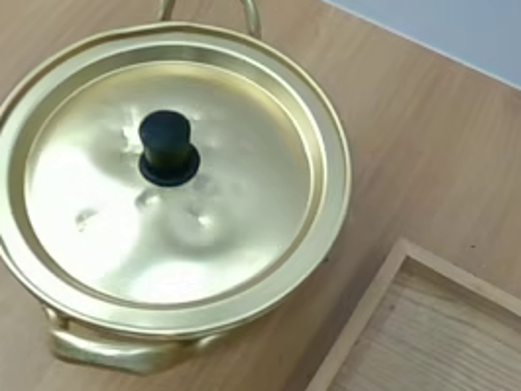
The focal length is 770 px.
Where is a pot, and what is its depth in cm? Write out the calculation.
Pixel: (164, 167)
Opposite edges: (14, 274), (317, 86)
Span in the image = sqrt((317 - 14)^2 + (274 - 86)^2) = 357 px
Actual span ≈ 16.8 cm
Distance from the camera = focal length * actual span / span in the image = 770 * 16.8 / 357 = 36.2 cm
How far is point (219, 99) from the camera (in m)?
0.374
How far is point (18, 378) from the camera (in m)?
0.378
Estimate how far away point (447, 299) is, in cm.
39.4
